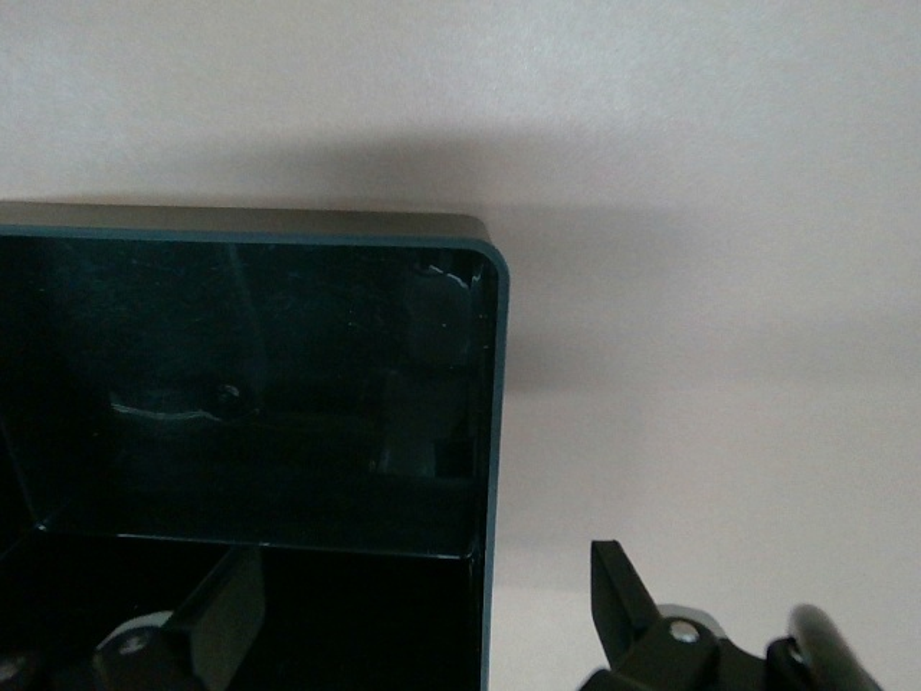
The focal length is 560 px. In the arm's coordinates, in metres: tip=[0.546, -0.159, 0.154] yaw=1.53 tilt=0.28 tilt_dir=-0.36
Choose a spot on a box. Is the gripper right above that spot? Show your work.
Box: pixel (269, 380)
Going straight down, the gripper lands at: (466, 350)
Gap right in the image ~ -0.116 m
Gap up in the image ~ -0.023 m
Image right, in the arm's axes = (cos(yaw), sin(yaw)) = (cos(1.53), sin(1.53)) = (0.041, 0.999)
Image up, in the arm's axes = (-sin(yaw), cos(yaw)) = (-0.999, 0.041)
Move = gap right * image right + gap up * image up = -0.116 * (0.041, 0.999) + (-0.023) * (-0.999, 0.041) = (0.018, -0.117) m
New position = tip + move = (0.546, -0.159) + (0.018, -0.117) = (0.564, -0.276) m
Length of the move = sqrt(0.018**2 + (-0.117)**2) = 0.118 m
Lined up (within 0.02 m)? 0.118 >= 0.02, so no
